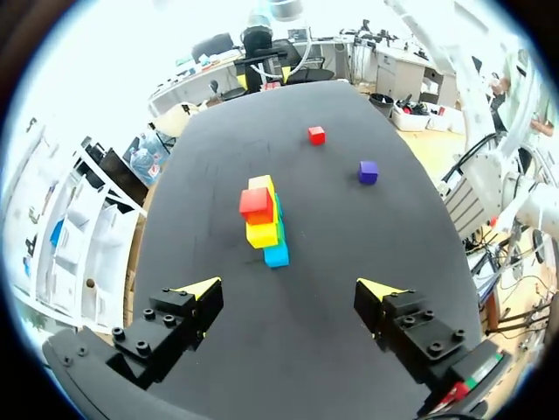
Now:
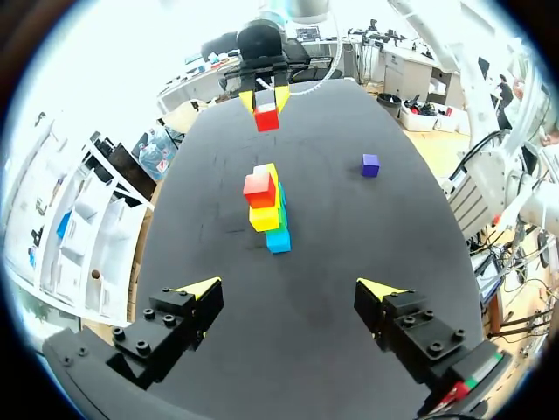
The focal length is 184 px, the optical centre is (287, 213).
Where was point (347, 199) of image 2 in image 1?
[345, 208]
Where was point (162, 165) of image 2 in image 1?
[154, 170]
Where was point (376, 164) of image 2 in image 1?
[375, 171]
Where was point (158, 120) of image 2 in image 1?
[149, 124]
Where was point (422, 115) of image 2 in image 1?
[414, 114]
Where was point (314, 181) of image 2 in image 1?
[310, 190]
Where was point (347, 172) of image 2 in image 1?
[344, 179]
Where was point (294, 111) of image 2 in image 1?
[288, 115]
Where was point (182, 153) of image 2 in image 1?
[174, 160]
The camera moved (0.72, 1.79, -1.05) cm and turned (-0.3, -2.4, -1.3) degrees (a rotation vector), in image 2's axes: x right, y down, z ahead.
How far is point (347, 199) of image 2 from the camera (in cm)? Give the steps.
Match in image 1: (345, 208)
Lens distortion: small
Corrected for the turn = (345, 208) rotated by (0.3, 2.4, 1.3) degrees = (354, 208)
Disparity in y = 208 - 199 = 9 px, too small to triangulate
Estimated depth ~ 31.1 cm
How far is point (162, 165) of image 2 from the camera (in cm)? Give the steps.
Match in image 1: (154, 170)
Lens distortion: too large to triangulate
Estimated depth ~ 171.6 cm
